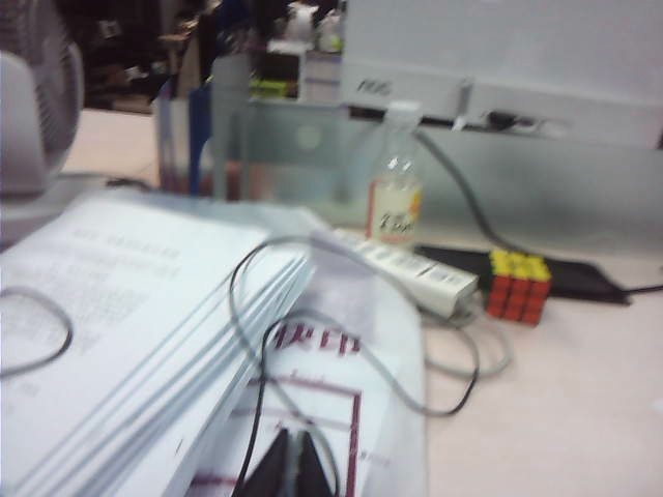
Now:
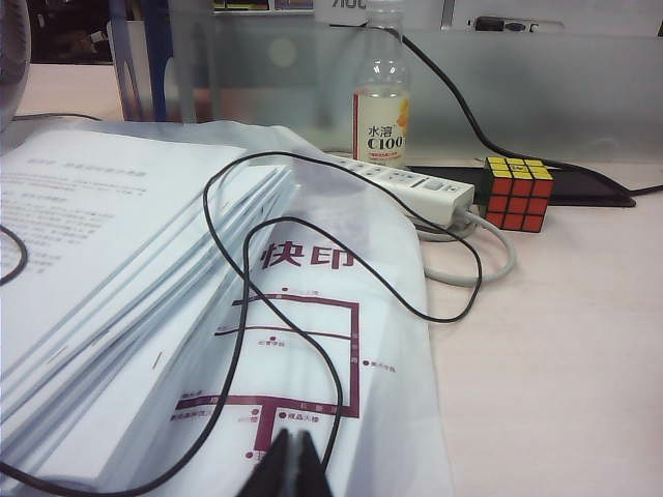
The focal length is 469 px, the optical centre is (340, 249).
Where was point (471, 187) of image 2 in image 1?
[474, 279]
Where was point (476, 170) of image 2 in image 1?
[481, 256]
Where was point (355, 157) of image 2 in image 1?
[368, 237]
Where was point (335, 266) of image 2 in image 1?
[341, 352]
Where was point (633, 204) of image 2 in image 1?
[629, 304]
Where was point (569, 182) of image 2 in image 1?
[568, 277]
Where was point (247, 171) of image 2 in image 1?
[269, 256]
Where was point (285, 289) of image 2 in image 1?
[294, 371]
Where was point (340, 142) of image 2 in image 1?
[355, 217]
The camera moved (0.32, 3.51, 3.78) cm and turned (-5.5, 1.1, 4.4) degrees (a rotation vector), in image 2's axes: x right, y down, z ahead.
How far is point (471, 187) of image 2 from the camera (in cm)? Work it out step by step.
Match in image 1: (474, 279)
Lens distortion: small
With the camera's turn undone = (474, 279) rotated by (5.5, -1.1, -4.4) degrees = (464, 224)
Shift in y = 224 - 187 = 37 px
Pixels from centre = 224 - 249 = -25 px
Depth = (focal length * move down - pixels from centre * move ahead) / shift = (469 * 3.51 - (-25) * 3.78) / 37 = (1646.19 - (-94.5)) / 37 = 1740.69 / 37 = 47.0 cm
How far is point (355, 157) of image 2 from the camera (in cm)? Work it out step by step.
Match in image 1: (368, 237)
Lens distortion: small
With the camera's turn undone = (368, 237) rotated by (5.5, -1.1, -4.4) degrees = (356, 190)
Shift in y = 190 - 157 = 33 px
Pixels from centre = 190 - 249 = -59 px
Depth = (focal length * move down - pixels from centre * move ahead) / shift = (469 * 3.51 - (-59) * 3.78) / 33 = (1646.19 - (-223.02)) / 33 = 1869.21 / 33 = 56.6 cm
